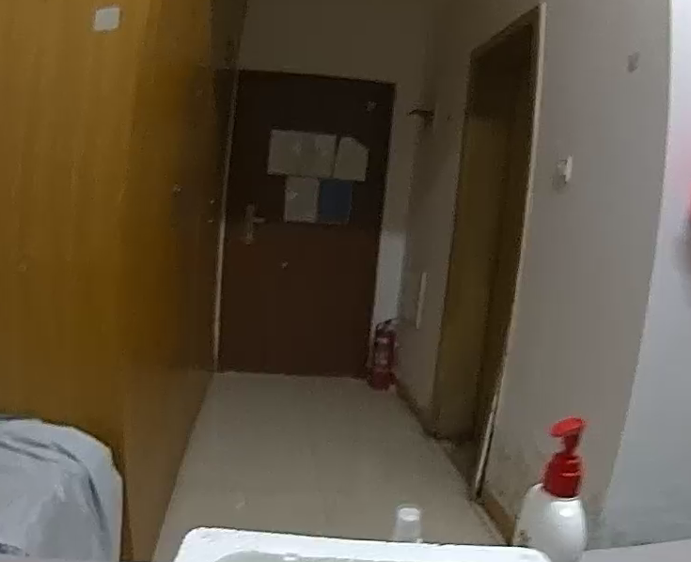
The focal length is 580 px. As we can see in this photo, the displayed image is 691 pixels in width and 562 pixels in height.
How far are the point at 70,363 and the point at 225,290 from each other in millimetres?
2570

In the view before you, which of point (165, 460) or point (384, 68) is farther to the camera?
point (384, 68)

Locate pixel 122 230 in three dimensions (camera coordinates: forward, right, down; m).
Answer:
(1.267, -0.507, -0.133)

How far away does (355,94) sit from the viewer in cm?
380.9

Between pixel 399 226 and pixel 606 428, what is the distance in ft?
8.651

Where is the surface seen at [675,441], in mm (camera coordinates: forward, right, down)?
(1380, 922, 403)

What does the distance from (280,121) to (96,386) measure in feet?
9.233

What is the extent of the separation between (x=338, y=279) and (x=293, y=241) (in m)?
0.402

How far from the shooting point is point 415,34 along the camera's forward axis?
378.6 cm

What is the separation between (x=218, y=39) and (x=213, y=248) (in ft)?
4.323

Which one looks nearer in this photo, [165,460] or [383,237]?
[165,460]

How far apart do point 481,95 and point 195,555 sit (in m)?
2.829

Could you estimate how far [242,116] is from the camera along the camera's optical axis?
3.738m

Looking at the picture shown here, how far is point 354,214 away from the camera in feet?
12.788

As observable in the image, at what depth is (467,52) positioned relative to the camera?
9.533 ft

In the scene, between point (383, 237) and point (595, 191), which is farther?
point (383, 237)

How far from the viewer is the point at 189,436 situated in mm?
2588

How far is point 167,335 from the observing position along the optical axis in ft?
6.463

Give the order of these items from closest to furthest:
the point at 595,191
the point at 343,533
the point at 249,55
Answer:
the point at 595,191
the point at 343,533
the point at 249,55

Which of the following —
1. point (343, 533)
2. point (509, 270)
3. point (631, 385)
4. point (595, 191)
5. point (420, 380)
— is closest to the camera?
point (631, 385)

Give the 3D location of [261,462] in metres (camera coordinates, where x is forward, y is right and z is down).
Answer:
(2.477, -0.379, 0.803)

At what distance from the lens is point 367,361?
13.169ft

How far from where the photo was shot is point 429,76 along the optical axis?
11.854 feet
